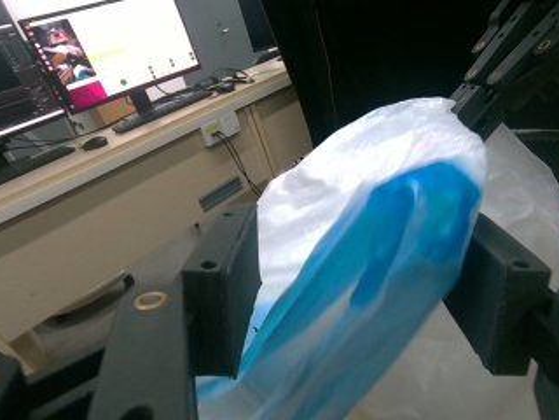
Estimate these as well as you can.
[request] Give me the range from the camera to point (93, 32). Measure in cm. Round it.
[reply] 154 centimetres.
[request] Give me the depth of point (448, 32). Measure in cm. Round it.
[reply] 116 centimetres.
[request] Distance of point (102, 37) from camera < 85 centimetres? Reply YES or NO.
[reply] NO.
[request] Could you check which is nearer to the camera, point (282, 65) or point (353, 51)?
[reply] Point (353, 51).
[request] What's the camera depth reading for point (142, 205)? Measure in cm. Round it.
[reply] 145 centimetres.
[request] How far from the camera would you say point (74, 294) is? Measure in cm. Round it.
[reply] 137 centimetres.
